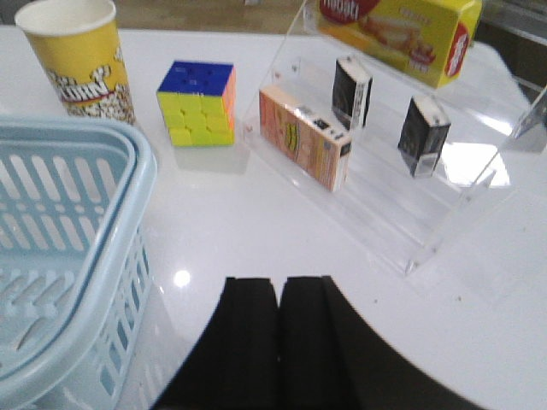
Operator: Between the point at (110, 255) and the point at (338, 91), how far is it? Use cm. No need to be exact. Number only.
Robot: 34
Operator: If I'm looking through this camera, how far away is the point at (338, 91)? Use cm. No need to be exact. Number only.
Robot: 50
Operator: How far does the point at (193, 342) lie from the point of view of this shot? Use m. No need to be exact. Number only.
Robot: 0.41
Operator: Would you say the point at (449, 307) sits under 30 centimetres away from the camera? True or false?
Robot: false
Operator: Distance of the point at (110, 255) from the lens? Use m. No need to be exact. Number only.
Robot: 0.26
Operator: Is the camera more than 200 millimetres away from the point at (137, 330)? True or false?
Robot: true
